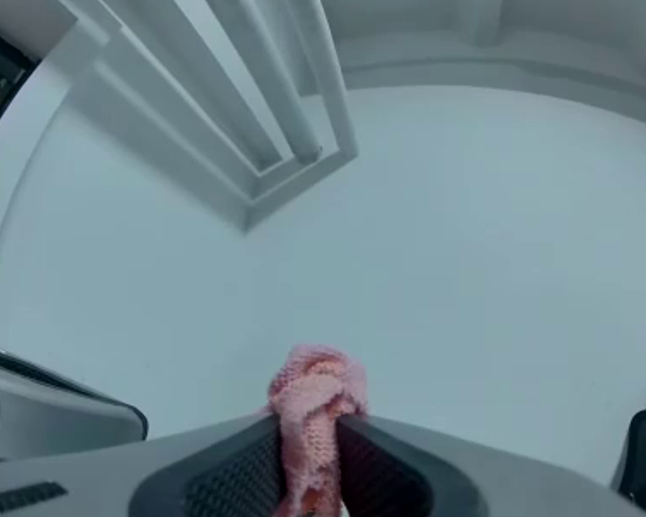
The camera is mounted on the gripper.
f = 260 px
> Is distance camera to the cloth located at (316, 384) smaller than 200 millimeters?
Yes.
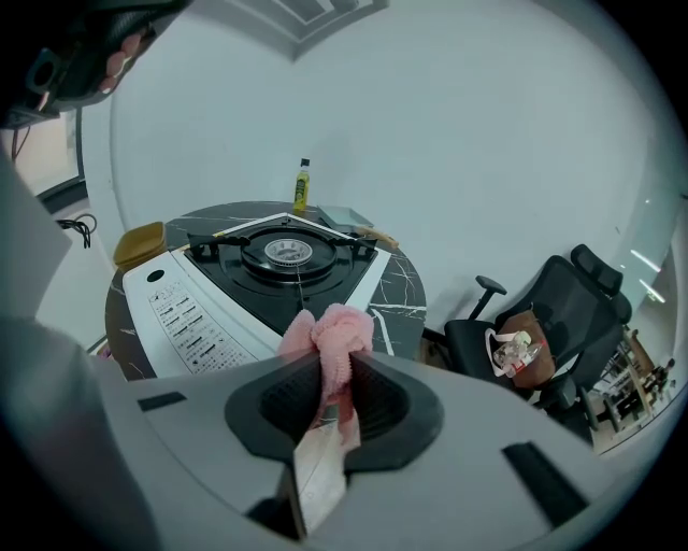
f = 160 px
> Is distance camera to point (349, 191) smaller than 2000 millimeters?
Yes.
